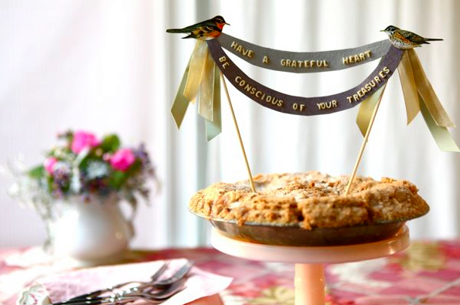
how wide the ribbon bow near (200,90) is?
1. 23 mm
2. 47 mm
3. 99 mm
2. 47 mm
Which is closer: the flower bouquet, the pie dish?
1. the pie dish
2. the flower bouquet
1. the pie dish
how long the ribbon bow near (200,90) in real life
1. 58 mm
2. 113 mm
2. 113 mm
Camera-to-ribbon bow near (200,90) range?
1. 3600 mm
2. 2349 mm
3. 1532 mm
4. 1000 mm
4. 1000 mm
If I'm looking through this camera, how far away is the ribbon streamer near (424,101)?
1. 459 mm
2. 966 mm
3. 219 mm
4. 104 mm
2. 966 mm
How wide is the wooden skewer near (239,135), for grasping purposes?
3 mm
Need the ribbon streamer near (424,101)'s length.
1. 115 mm
2. 212 mm
1. 115 mm
Along its longest axis, how long is the pie dish?
1. 111 mm
2. 238 mm
3. 513 mm
4. 52 mm
2. 238 mm
